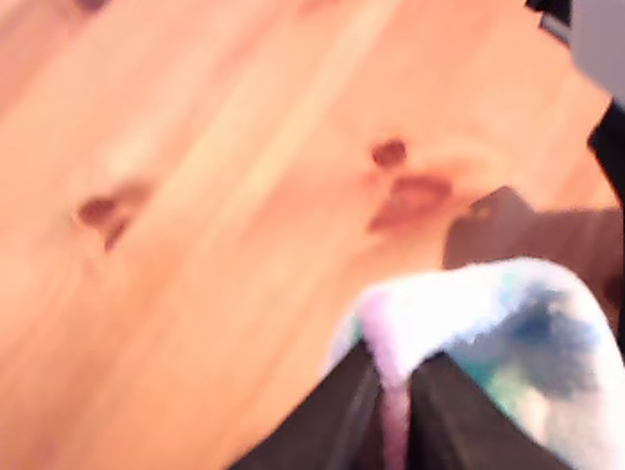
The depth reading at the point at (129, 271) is 34.4 centimeters.
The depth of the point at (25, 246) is 35.9 centimeters.
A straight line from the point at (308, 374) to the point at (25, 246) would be 13.9 centimeters long.
